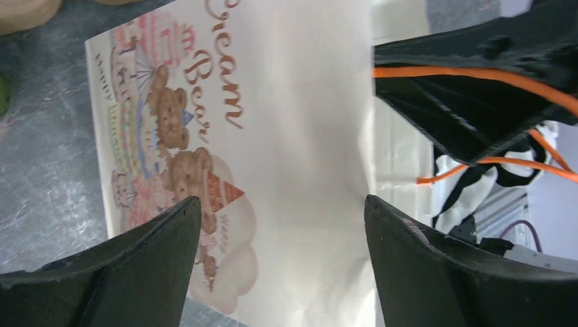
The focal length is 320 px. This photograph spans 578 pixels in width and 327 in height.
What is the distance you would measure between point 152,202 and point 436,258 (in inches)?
9.09

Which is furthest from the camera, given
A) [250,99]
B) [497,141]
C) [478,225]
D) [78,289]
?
[478,225]

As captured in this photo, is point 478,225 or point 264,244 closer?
point 264,244

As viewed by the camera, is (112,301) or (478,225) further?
(478,225)

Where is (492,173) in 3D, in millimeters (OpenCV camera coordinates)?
(365, 18, 572)

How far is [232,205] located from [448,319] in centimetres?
14.0

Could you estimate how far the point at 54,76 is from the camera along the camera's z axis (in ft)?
1.026

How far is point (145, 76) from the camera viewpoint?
23.8cm

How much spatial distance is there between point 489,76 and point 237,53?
0.399ft

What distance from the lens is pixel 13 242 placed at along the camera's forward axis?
31.2 centimetres

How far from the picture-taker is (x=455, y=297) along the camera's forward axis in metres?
0.069

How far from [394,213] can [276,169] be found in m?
0.073

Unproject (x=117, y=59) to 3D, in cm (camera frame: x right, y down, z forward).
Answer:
(-14.3, -8.7, 26.2)

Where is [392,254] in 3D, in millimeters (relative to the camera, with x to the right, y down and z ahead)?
(35, 31, 109)

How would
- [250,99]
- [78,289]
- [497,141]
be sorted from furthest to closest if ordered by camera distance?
[250,99] > [497,141] > [78,289]

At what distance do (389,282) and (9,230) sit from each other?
14.50 inches

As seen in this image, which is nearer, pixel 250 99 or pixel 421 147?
pixel 250 99

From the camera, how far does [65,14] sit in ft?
1.022

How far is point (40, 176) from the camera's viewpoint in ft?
1.036

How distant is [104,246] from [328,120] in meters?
0.105

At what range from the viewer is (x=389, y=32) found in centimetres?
23.5

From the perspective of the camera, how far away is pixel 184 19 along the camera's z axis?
7.84 inches

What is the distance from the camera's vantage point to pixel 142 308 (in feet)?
0.285
